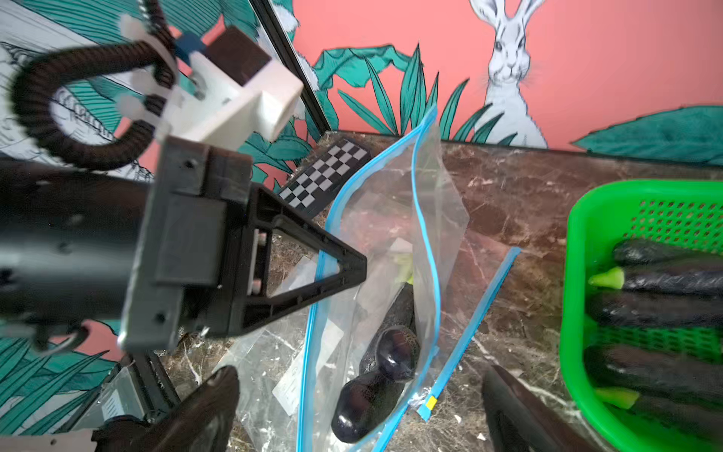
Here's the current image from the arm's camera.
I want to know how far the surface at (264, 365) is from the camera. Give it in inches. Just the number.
17.9
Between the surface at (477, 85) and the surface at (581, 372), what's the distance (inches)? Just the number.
18.1
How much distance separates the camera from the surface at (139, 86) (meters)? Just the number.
0.113
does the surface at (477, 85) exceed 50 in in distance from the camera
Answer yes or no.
No.
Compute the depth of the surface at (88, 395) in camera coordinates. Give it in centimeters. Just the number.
56.0
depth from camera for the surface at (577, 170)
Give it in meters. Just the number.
0.427
